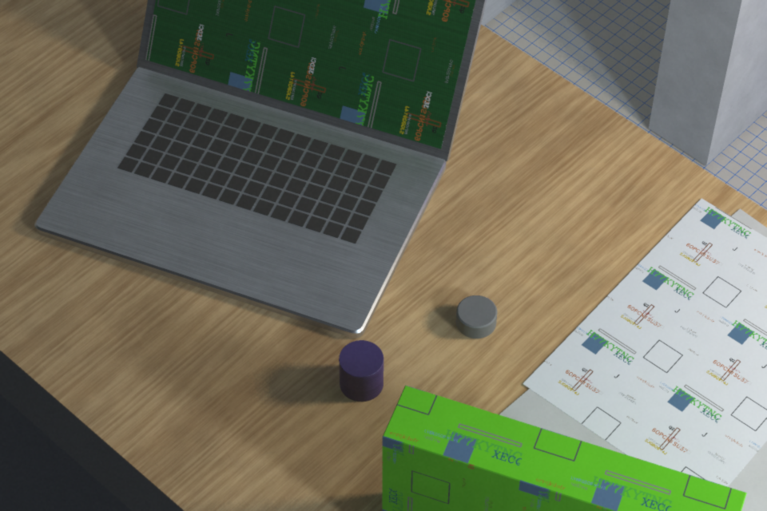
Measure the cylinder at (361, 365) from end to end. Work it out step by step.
Actual span ≈ 5.7 cm
Edge pixels: (361, 340), (361, 401)
Span in pixels = 401 - 340 = 61 px
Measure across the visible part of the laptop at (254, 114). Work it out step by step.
Actual span ≈ 35.6 cm
Edge pixels: (132, 74), (441, 176)
Span in pixels = sqrt((441 - 132)^2 + (176 - 74)^2) = 325 px
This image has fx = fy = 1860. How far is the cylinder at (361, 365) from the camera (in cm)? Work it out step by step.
Distance from the camera = focal length * actual span / span in pixels = 1860 * 5.7 / 61 = 173.8 cm
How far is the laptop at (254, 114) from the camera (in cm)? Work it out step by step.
Distance from the camera = focal length * actual span / span in pixels = 1860 * 35.6 / 325 = 203.7 cm
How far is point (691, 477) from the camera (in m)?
1.494
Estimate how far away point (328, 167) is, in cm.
190.1
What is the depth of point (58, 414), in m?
1.071
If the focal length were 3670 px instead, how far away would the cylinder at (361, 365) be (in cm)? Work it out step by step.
Distance from the camera = focal length * actual span / span in pixels = 3670 * 5.7 / 61 = 342.9 cm
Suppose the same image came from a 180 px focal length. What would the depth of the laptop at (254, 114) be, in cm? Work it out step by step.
Distance from the camera = focal length * actual span / span in pixels = 180 * 35.6 / 325 = 19.7 cm
